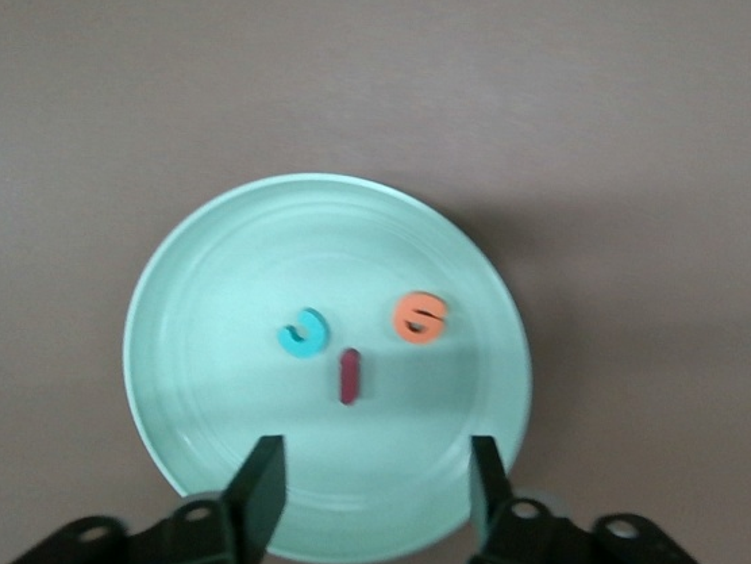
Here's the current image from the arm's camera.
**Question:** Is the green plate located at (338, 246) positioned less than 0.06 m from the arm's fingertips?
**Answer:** no

